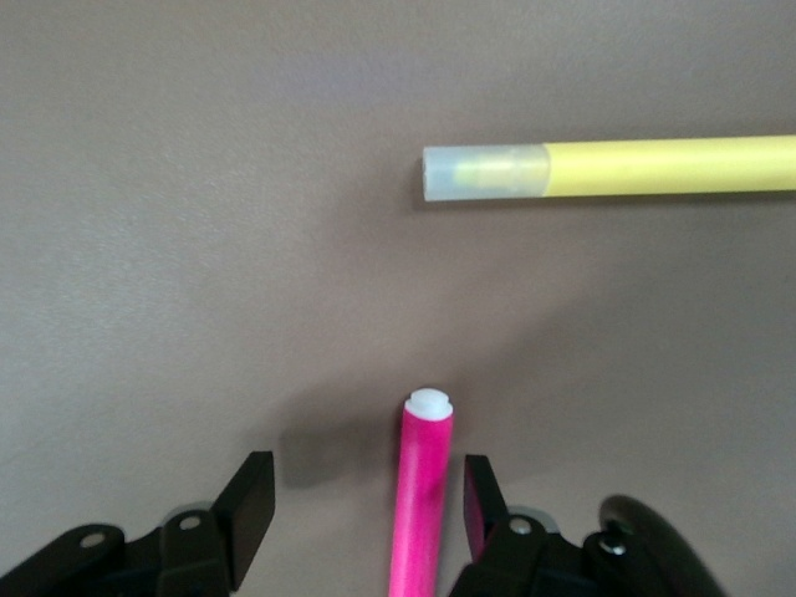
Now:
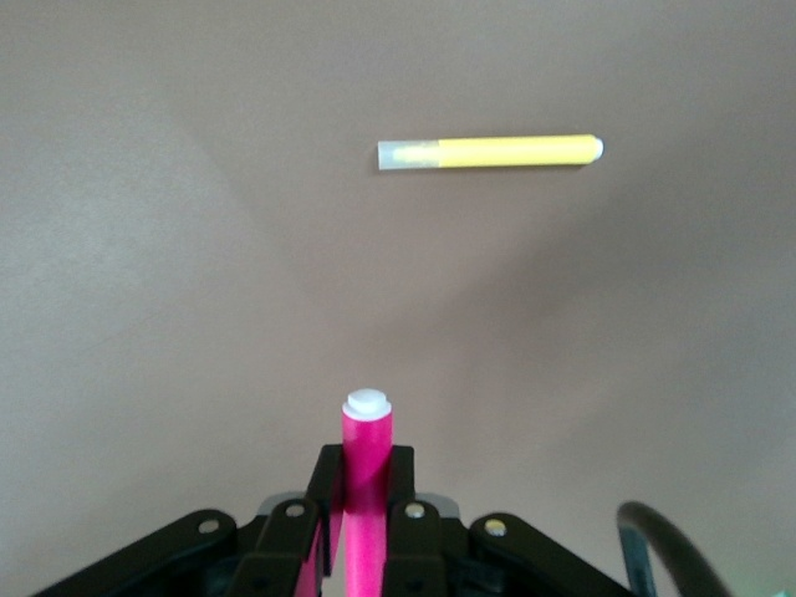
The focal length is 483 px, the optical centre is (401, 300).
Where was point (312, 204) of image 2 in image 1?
[298, 265]
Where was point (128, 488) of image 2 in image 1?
out of view
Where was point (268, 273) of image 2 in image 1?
[215, 389]
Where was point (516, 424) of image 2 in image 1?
out of view
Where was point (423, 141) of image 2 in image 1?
[512, 146]
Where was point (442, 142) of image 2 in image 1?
[552, 149]
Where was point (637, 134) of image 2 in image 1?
out of view
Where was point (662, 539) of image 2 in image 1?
on the gripper
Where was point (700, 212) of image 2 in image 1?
out of view
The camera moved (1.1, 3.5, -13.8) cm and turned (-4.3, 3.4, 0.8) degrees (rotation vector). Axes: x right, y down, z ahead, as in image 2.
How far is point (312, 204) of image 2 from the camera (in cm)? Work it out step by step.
Same point in image 1: (298, 265)
Lens distortion: small
Without the rotation = (298, 265) rotated by (4.3, -3.4, -0.8) degrees = (266, 229)
Parallax in x = 266 - 312 = -46 px
Pixels from centre = 266 - 401 = -135 px
Depth = (focal length * move right - pixels from centre * move ahead) / parallax = (483 * 1.1 - (-135) * (-13.8)) / (-46) = (531.3 - 1863) / (-46) = -1331.7 / (-46) = 28.9 cm
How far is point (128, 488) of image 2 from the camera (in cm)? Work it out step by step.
Same point in image 1: out of view, so can't triangulate
Depth ~ 32.3 cm
